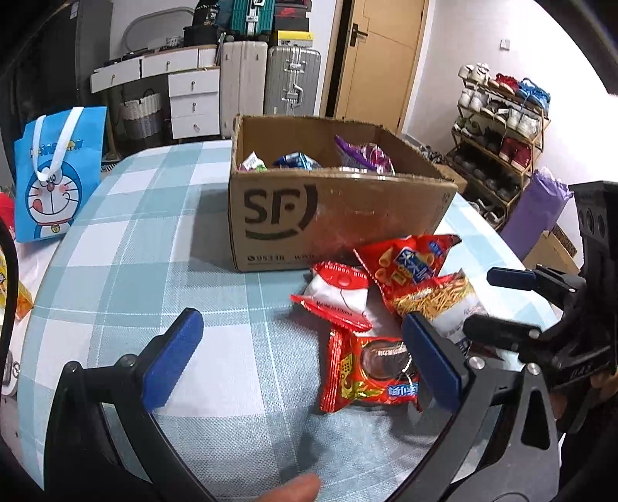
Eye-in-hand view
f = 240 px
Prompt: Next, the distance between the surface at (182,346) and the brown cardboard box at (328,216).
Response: Close to 14.2 centimetres.

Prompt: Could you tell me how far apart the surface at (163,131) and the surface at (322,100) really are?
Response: Somewhere around 147.4 centimetres.

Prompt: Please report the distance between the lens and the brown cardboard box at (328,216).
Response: 18.9 centimetres or so.

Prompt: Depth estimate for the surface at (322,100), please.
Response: The camera is 201.4 centimetres from the surface at (322,100).

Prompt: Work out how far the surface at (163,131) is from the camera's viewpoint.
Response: It's about 146.9 centimetres away.

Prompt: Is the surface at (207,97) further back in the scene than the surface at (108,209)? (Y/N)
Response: Y

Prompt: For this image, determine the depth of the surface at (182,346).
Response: The camera is 8.6 centimetres from the surface at (182,346).

